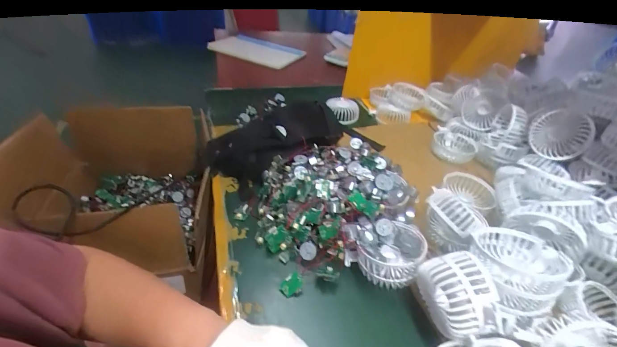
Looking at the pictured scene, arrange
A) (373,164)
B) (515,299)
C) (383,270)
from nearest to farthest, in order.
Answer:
(515,299) < (383,270) < (373,164)

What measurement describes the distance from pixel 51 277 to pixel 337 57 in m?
0.977

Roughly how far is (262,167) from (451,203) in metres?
0.320

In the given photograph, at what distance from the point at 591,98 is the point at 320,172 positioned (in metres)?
0.475

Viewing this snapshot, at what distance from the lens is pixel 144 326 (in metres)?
0.257

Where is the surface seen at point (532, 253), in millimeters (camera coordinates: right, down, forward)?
(270, 97, 357)

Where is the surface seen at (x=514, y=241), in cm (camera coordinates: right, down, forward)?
(25.4, 8.4, 36.6)

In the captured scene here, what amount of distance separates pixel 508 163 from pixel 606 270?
0.280 meters

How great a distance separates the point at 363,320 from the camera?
380 mm

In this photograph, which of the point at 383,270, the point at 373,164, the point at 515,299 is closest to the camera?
the point at 515,299

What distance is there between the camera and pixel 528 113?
1.905ft

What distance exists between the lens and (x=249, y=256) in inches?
16.59

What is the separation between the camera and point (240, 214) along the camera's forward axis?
0.468 metres

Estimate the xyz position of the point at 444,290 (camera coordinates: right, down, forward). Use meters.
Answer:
(0.145, 0.124, 0.314)

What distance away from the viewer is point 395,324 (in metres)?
0.369

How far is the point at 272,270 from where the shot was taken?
1.342ft

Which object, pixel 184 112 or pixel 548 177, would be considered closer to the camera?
pixel 548 177

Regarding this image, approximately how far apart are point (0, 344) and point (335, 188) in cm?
36.0

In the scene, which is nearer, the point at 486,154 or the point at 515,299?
the point at 515,299

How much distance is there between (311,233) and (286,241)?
0.038 m

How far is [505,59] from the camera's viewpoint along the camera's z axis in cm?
107.0

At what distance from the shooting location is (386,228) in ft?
1.373

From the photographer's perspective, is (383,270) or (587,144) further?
(587,144)
